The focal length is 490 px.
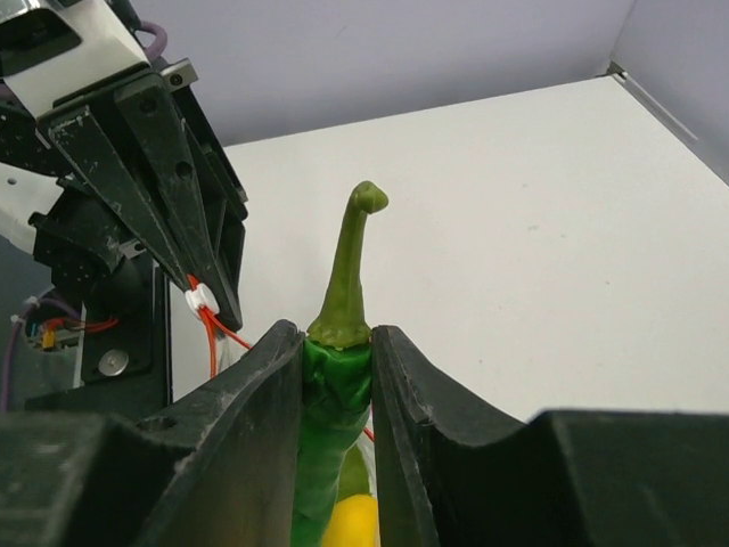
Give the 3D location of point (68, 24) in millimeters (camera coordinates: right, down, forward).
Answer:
(-125, -105, 201)

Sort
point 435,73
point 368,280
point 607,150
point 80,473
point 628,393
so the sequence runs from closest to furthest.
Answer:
point 80,473 → point 628,393 → point 368,280 → point 607,150 → point 435,73

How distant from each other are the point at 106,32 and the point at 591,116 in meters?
0.692

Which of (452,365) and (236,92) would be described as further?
(236,92)

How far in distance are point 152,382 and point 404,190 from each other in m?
0.376

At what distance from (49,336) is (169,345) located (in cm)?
12.5

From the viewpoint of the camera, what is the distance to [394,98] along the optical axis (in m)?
0.768

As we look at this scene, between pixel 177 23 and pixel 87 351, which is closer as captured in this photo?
pixel 87 351

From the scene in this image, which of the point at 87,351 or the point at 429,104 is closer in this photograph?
the point at 87,351

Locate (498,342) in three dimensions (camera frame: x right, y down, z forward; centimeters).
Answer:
(13.5, 6.9, 50.0)

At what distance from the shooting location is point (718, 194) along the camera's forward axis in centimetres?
62.1

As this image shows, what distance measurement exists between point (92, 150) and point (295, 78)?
1.747ft

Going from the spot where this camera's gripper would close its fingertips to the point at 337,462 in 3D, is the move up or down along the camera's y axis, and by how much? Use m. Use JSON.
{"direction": "down", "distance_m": 0.036}

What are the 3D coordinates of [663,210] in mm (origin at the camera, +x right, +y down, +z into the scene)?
(364, -77, 608)

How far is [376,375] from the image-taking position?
0.407ft

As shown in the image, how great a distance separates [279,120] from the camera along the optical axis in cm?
74.3

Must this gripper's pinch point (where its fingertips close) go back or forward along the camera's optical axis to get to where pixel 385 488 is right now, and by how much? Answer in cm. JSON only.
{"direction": "back", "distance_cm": 4.2}

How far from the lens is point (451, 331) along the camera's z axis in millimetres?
509

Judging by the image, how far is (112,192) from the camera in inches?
8.86

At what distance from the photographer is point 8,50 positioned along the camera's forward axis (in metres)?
0.198

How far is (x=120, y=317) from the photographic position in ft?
1.676

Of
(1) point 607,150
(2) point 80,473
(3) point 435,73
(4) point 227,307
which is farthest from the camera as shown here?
(3) point 435,73

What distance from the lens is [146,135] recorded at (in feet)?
0.729

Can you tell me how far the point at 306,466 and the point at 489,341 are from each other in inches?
15.44

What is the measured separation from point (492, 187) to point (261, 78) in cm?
35.5

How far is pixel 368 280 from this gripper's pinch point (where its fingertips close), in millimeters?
404

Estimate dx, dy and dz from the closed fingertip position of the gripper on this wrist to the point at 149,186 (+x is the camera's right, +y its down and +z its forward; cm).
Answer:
(-9.6, -6.0, 8.4)
